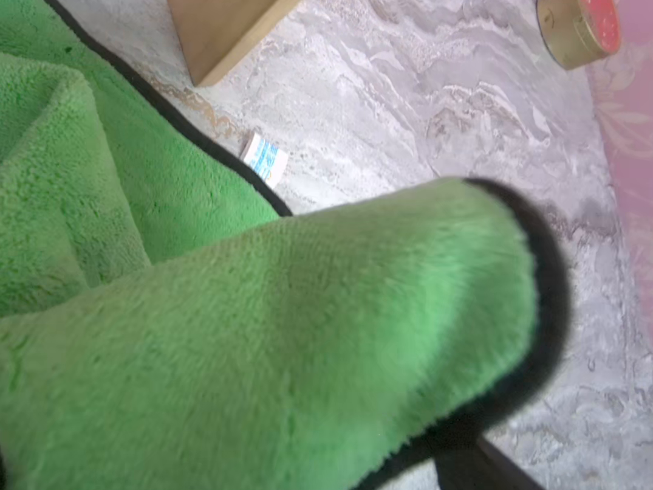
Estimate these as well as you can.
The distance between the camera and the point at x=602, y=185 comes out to 55.7 cm.
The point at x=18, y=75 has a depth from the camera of 13.3 cm.
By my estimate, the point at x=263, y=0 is 16.0 cm from the camera.
